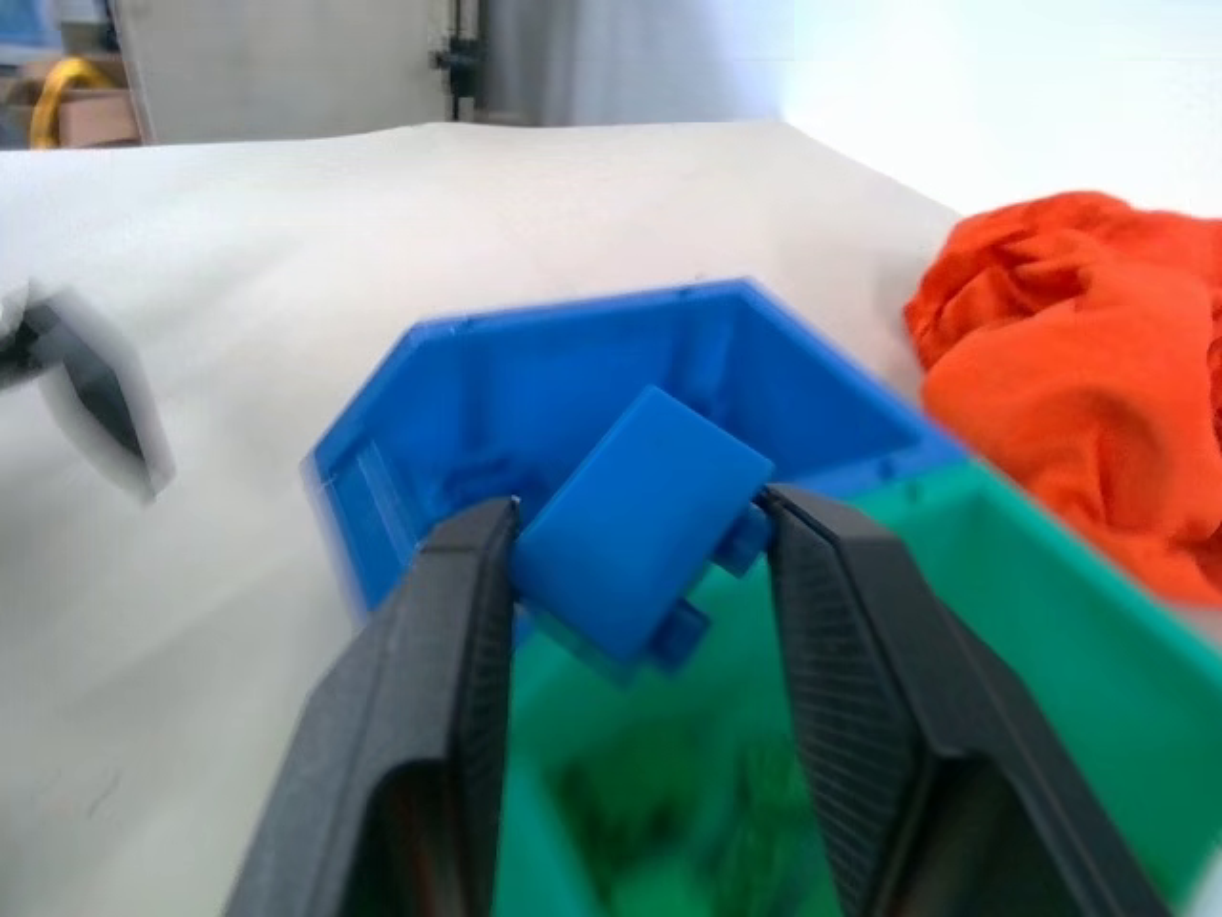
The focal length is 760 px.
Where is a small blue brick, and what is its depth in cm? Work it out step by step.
Location: (644, 520)
Opposite edges: (578, 633), (716, 427)
Size in the image = sqrt((716 - 578)**2 + (633 - 427)**2) = 248 px
Real size ~ 3.2 cm
Distance = focal length * real size / size in the image = 760 * 3.2 / 248 = 9.8 cm
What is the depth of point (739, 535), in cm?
9.6
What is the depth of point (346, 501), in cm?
24.4
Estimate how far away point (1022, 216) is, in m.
0.44
